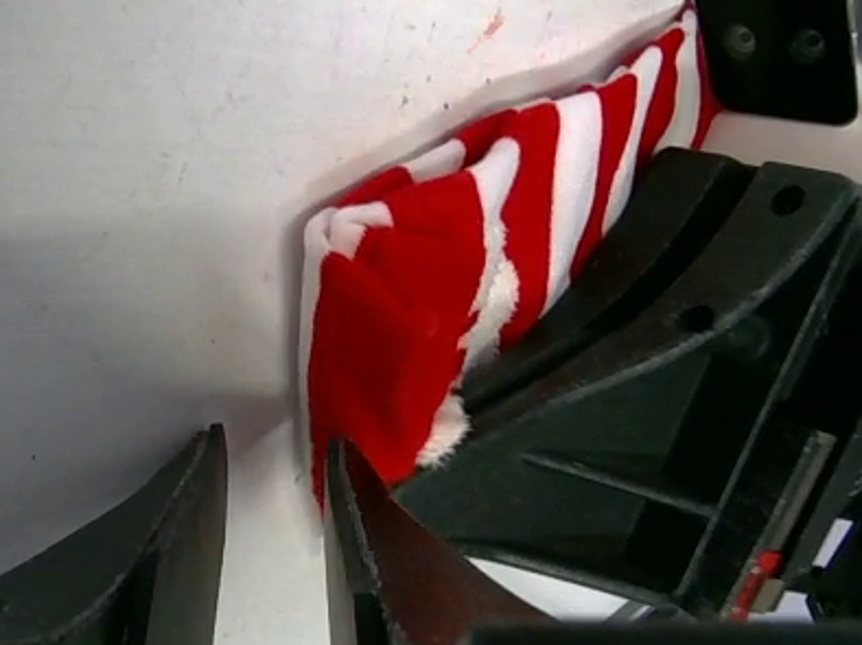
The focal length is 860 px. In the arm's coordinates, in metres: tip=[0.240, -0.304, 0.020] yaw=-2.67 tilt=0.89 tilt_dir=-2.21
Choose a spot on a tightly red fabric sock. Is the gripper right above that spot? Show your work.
Tightly red fabric sock: pixel (438, 259)
Spot straight below the gripper: (234, 430)
Offset right in the image ≈ 0.035 m
Offset up in the image ≈ 0.028 m
Image right, in the arm's axes = (cos(yaw), sin(yaw)) = (cos(-2.67), sin(-2.67)) = (-0.891, -0.454)
Image up, in the arm's axes = (-sin(yaw), cos(yaw)) = (0.454, -0.891)
Move = offset right × image right + offset up × image up = 0.035 × (-0.891, -0.454) + 0.028 × (0.454, -0.891) = (-0.018, -0.041) m
Target = tip + move = (0.240, -0.304) + (-0.018, -0.041) = (0.222, -0.345) m
Length of the move = √((-0.018)² + (-0.041)²) = 0.045 m
Lined up (within 0.02 m)? 0.045 ≥ 0.02, so no
